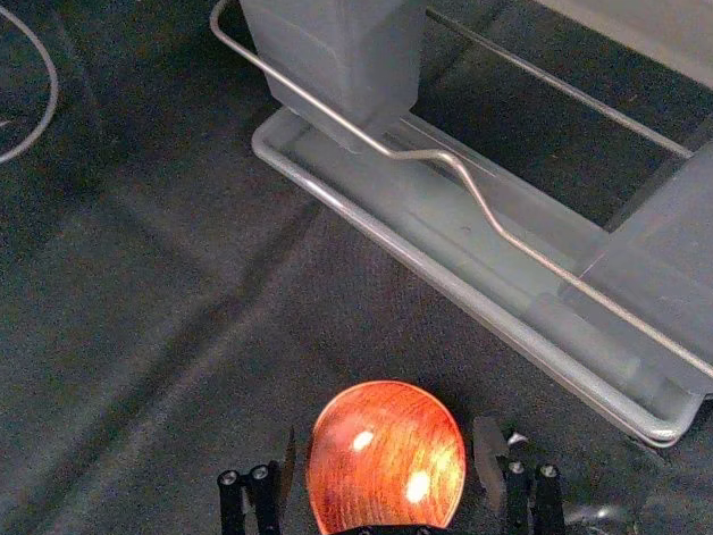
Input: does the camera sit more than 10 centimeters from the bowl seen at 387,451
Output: yep
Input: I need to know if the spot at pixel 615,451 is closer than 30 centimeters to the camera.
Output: yep
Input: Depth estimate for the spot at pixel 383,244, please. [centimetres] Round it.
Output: Close to 22 centimeters.
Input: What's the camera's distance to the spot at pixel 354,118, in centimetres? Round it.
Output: Its depth is about 18 centimeters.
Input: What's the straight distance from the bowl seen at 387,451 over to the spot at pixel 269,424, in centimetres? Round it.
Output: It comes to 6 centimeters.
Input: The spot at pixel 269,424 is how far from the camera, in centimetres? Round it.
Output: Looks like 20 centimeters.
